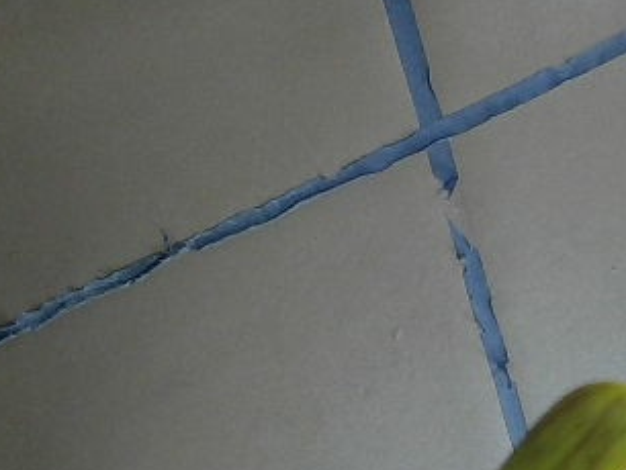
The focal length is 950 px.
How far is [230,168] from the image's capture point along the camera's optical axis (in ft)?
1.140

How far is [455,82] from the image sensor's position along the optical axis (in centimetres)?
36.5

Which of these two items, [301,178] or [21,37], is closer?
[21,37]

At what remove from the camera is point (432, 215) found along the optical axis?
1.267 feet

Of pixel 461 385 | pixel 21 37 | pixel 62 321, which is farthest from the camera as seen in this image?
pixel 461 385

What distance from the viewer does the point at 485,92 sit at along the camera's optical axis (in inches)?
14.64

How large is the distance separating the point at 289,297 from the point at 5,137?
0.122 m

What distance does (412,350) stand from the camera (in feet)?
1.349

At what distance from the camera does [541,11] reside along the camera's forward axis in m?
0.365

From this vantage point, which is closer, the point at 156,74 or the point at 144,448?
the point at 156,74

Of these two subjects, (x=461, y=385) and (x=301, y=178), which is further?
(x=461, y=385)

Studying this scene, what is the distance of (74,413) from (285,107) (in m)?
0.139

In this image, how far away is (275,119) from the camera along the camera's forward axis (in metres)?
0.346

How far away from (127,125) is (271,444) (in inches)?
6.04

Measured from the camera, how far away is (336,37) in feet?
1.118

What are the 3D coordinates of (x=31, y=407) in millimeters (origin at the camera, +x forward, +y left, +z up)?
(359, 102, -63)

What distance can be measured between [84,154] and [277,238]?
79 millimetres

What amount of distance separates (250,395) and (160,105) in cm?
12.8

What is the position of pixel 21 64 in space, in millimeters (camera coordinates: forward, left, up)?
(309, 91, 54)

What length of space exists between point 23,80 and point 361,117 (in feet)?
0.390

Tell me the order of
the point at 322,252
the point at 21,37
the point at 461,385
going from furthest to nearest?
1. the point at 461,385
2. the point at 322,252
3. the point at 21,37

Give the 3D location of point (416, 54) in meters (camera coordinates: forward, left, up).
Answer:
(0.354, -0.039, 0.068)

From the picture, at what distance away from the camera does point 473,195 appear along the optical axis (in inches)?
15.33
